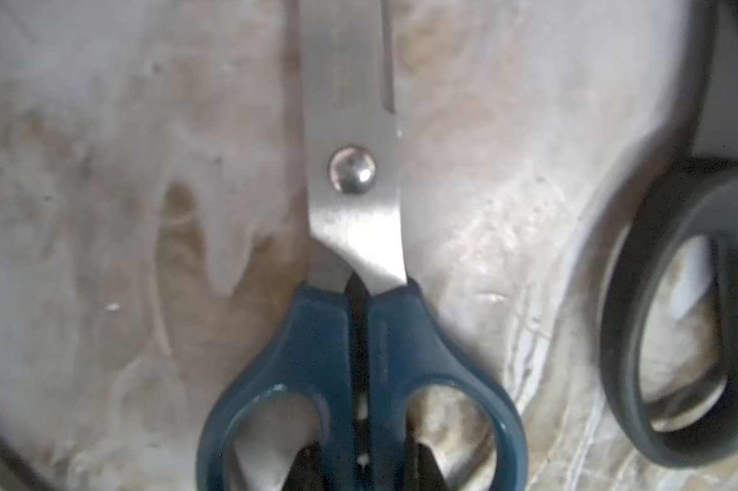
> What would it take, sideways and vertically, for the arm to point at the scissors near (331, 17)? Round it. Reply in plain English.
0 cm to the left and 9 cm up to line up with the scissors near (331, 17).
